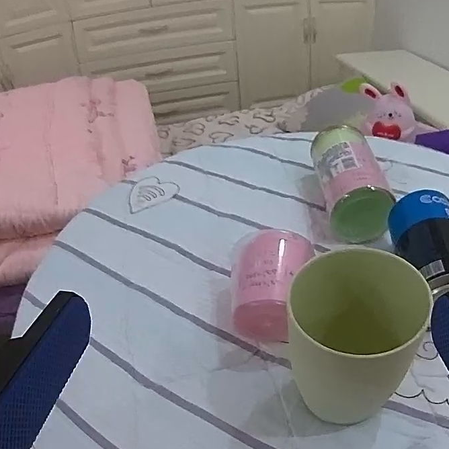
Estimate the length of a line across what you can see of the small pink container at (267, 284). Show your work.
Actual size ~ 8.6 cm
Edges: (249, 337), (282, 230)
Size in the image = sqrt((282 - 249)**2 + (337 - 230)**2) = 112 px
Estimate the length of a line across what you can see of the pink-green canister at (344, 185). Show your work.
Actual size ~ 6.3 cm
Edges: (322, 192), (385, 175)
Size in the image = sqrt((385 - 322)**2 + (192 - 175)**2) = 65 px
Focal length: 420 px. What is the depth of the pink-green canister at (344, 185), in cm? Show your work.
Depth = focal length * actual size / size in the image = 420 * 6.3 / 65 = 40.7 cm
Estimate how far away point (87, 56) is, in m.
1.854
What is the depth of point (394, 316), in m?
0.235
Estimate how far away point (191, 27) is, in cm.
192.9
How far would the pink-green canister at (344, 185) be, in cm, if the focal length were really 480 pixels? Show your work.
Depth = focal length * actual size / size in the image = 480 * 6.3 / 65 = 46.5 cm
